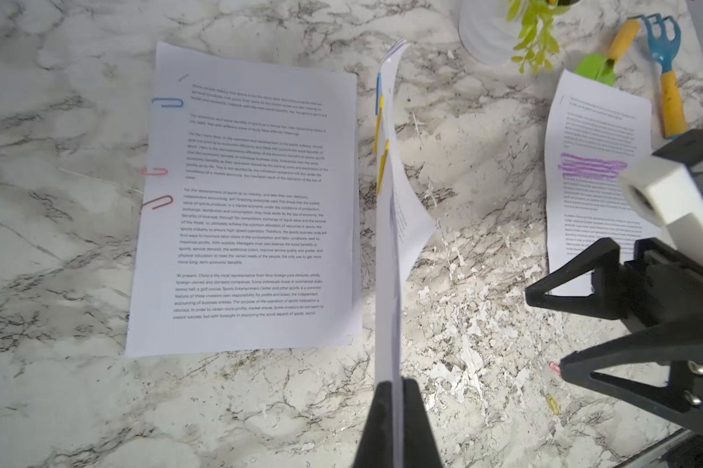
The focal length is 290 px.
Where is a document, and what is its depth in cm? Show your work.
Pixel: (249, 261)
Opposite edges: (242, 349), (270, 64)
Apparent span = √((270 − 242)² + (349 − 64)²) = 286 px
True span ≈ 30.2 cm
Depth = focal length × true span ÷ apparent span = 290 × 30.2 ÷ 286 = 30.6 cm
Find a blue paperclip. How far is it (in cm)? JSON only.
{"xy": [168, 105], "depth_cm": 31.4}
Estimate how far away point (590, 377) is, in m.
0.177
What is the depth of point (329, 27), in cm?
37.3
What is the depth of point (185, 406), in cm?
28.6
